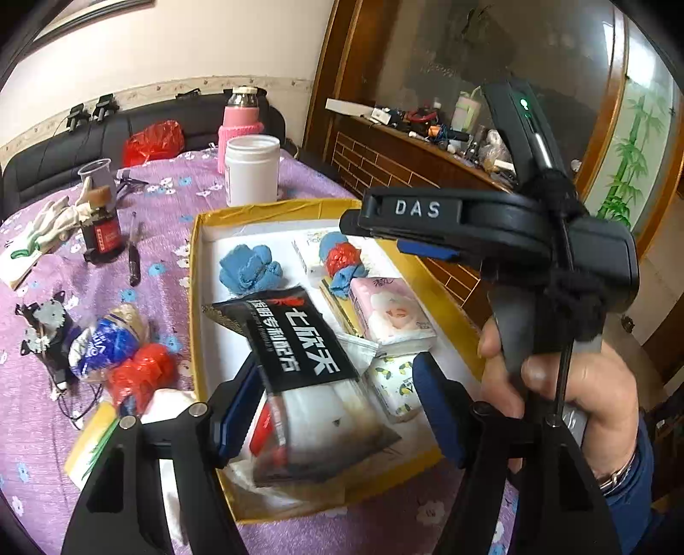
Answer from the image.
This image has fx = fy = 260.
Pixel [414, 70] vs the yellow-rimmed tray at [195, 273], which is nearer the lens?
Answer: yellow-rimmed tray at [195, 273]
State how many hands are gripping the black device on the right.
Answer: One hand is gripping the device.
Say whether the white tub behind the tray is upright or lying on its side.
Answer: Upright
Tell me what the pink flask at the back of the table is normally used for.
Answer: Holding drinks
